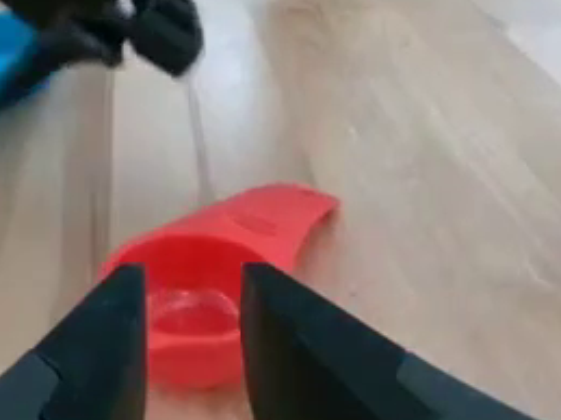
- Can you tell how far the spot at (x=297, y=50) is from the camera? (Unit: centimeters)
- Its depth is about 43.4 cm.
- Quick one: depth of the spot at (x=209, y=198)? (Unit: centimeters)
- 31.6 cm from the camera.
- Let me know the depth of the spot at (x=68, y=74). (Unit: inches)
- It's 16.2 in away.
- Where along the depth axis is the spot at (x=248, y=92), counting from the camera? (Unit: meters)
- Maybe 0.393 m.
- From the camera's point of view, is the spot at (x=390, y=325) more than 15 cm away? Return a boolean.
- True
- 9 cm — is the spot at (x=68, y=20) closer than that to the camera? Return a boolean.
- False
